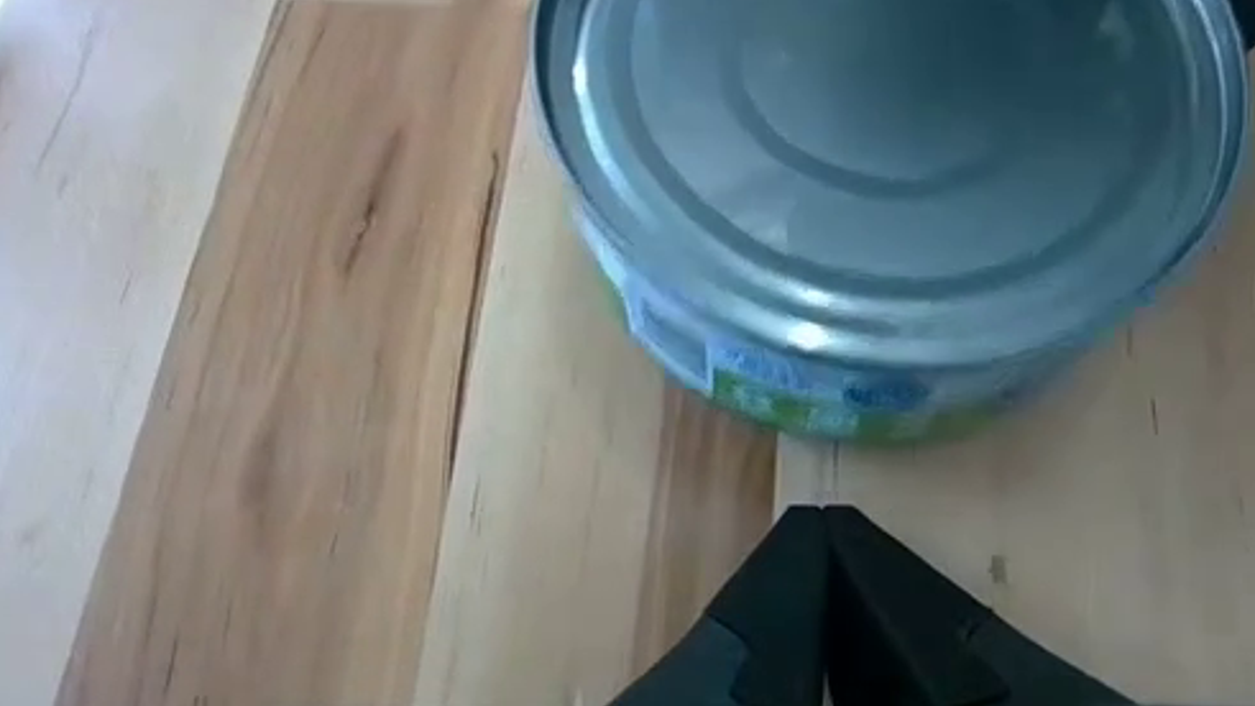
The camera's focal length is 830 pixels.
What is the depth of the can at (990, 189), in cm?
9.4
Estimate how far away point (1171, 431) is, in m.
0.126
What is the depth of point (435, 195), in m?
0.135
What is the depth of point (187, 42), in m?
0.143
